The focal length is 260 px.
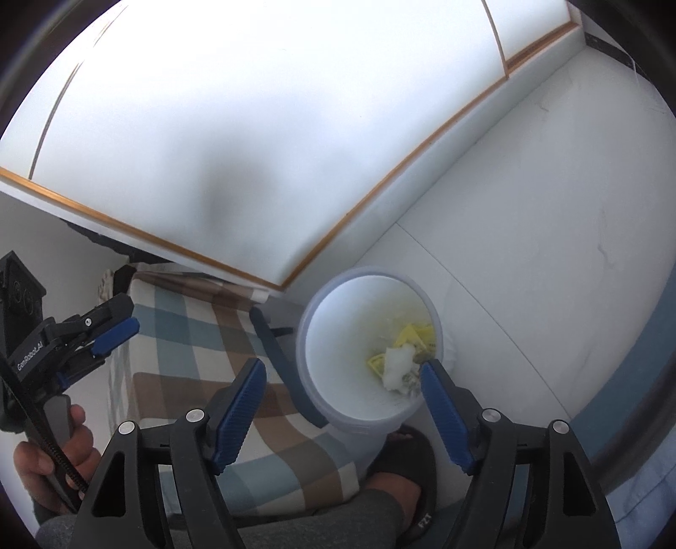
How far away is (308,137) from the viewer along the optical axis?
34.2cm

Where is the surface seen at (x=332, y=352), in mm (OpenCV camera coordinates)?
(-18, 93, 400)

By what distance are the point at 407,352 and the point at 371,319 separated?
3.37 inches

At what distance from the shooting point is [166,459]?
5.7 centimetres

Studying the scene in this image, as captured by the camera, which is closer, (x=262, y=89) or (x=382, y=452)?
(x=262, y=89)

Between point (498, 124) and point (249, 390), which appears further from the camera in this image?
point (498, 124)

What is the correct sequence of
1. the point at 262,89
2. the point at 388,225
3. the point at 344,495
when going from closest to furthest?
the point at 262,89 → the point at 344,495 → the point at 388,225

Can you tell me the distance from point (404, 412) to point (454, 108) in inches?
22.20

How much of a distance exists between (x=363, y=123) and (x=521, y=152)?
399mm

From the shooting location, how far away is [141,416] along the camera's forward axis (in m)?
0.200

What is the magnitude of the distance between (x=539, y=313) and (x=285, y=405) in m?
0.471

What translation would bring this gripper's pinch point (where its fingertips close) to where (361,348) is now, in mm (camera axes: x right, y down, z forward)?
(31, 64, 338)

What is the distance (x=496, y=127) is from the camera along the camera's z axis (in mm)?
489

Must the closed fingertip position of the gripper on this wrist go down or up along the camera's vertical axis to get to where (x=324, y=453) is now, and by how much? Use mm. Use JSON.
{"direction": "down", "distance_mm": 179}

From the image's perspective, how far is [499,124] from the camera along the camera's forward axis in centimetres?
48.5

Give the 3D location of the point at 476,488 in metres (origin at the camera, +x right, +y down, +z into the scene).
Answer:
(0.033, 0.049, 0.045)

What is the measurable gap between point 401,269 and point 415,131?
29.6 cm

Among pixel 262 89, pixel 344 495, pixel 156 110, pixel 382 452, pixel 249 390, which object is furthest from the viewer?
pixel 382 452

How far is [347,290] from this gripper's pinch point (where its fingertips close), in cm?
23.3

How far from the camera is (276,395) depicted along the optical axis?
39.0cm

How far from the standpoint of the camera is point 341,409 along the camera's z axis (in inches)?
12.52

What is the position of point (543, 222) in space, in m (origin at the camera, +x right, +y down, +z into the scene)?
(0.401, -0.141, 0.396)

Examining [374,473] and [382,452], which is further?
[382,452]

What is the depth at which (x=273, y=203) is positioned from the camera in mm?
402

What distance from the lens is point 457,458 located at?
6.6 cm

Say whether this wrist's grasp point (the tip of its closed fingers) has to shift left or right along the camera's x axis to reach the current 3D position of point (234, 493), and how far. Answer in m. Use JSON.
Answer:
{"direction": "left", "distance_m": 0.115}

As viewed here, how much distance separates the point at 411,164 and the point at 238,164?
334mm
